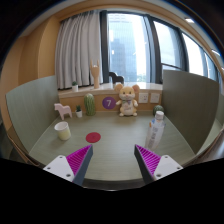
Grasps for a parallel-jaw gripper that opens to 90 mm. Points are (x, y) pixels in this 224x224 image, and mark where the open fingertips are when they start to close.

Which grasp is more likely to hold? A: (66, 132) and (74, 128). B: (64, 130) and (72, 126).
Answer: B

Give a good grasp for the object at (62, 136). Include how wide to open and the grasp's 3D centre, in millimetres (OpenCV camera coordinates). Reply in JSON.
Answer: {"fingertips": [[57, 134], [69, 128]], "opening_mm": 90, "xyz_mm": [-285, 117, 448]}

